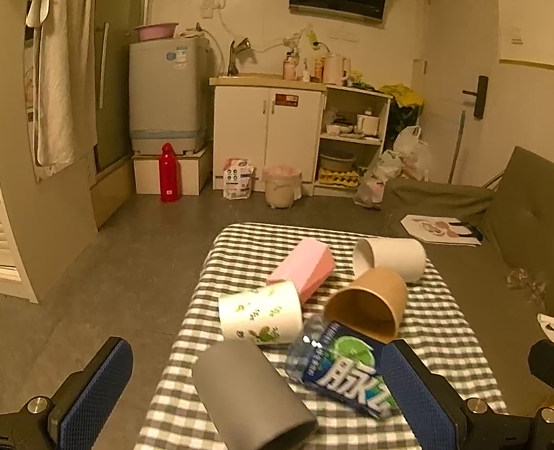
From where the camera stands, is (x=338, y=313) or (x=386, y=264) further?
(x=386, y=264)

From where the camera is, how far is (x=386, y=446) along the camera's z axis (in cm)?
21.1

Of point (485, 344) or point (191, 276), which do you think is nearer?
point (485, 344)

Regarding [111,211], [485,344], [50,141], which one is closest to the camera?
[485,344]

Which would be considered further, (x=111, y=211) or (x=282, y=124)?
(x=282, y=124)

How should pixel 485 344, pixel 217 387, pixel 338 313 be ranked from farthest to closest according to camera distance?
pixel 485 344, pixel 338 313, pixel 217 387

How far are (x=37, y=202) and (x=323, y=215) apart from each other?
1.561 metres

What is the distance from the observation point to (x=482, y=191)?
1182 mm

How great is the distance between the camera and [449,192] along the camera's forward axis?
3.906 feet

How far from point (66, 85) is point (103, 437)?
4.135 ft

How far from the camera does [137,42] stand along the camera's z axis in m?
1.582

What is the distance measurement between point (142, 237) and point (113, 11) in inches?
55.42

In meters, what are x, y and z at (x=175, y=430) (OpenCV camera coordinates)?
(-0.087, 0.179, 0.211)

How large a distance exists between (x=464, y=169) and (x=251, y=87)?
1405 millimetres

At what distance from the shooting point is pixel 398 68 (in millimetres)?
2102

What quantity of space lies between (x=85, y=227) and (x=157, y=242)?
39.7 centimetres

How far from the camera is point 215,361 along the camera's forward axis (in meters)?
0.223

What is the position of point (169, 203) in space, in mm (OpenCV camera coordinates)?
(-690, -147, 1880)

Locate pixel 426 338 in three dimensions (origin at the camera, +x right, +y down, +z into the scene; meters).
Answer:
(0.194, 0.141, 0.338)

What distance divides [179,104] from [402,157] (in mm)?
1545

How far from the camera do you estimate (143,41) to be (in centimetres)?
159.8

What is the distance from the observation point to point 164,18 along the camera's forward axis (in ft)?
6.194

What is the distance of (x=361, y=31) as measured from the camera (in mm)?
1985
